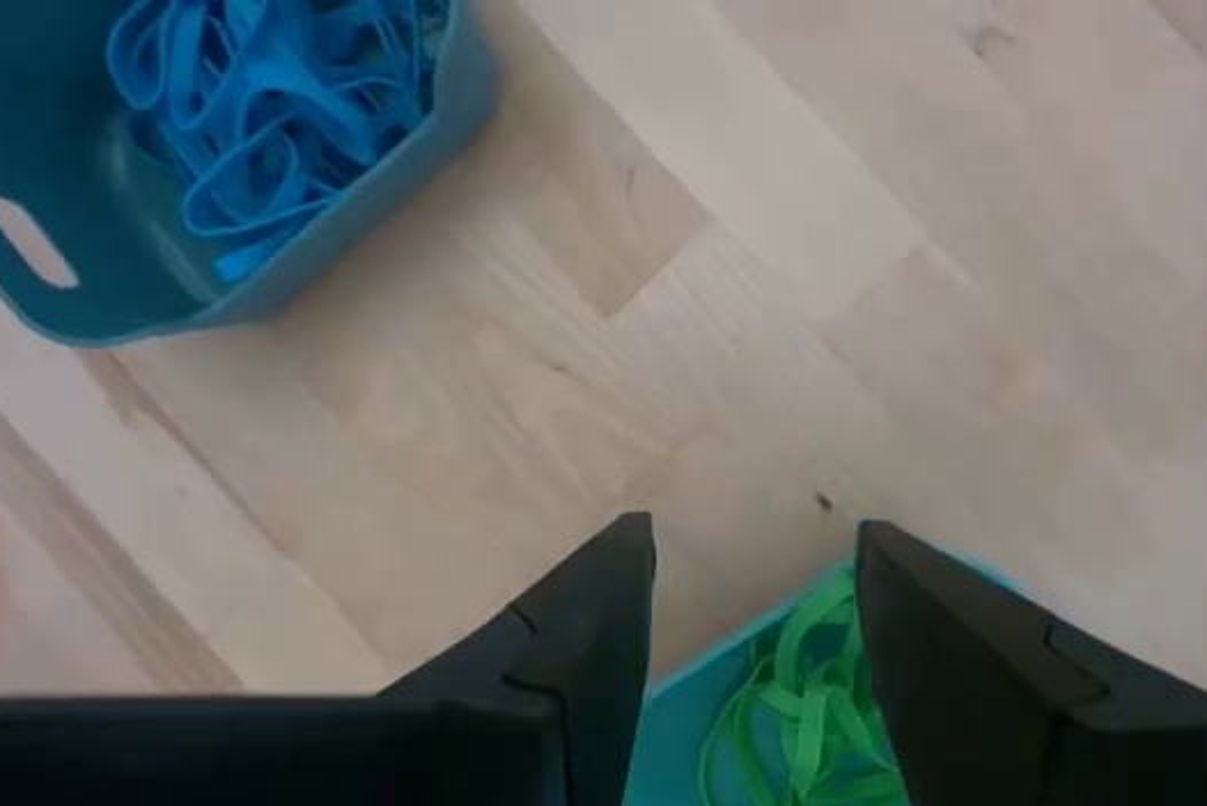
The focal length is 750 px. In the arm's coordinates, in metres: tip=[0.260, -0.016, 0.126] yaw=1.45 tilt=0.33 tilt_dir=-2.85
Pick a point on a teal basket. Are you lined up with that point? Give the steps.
Teal basket: at (49, 157)
Where the gripper would land: (779, 450)
Gap right in the picture ~ -0.231 m
Gap up in the picture ~ 0.095 m
Picture right, in the arm's axes = (cos(yaw), sin(yaw)) = (cos(1.45), sin(1.45)) = (0.121, 0.993)
Picture up, in the arm's axes = (-sin(yaw), cos(yaw)) = (-0.993, 0.121)
Move = gap right * picture right + gap up * picture up = -0.231 * (0.121, 0.993) + 0.095 * (-0.993, 0.121) = (-0.122, -0.218) m
New position = tip + move = (0.260, -0.016) + (-0.122, -0.218) = (0.138, -0.234) m
Distance to move = sqrt((-0.122)**2 + (-0.218)**2) = 0.250 m
Lined up (within 0.02 m)? 0.250 >= 0.02, so no
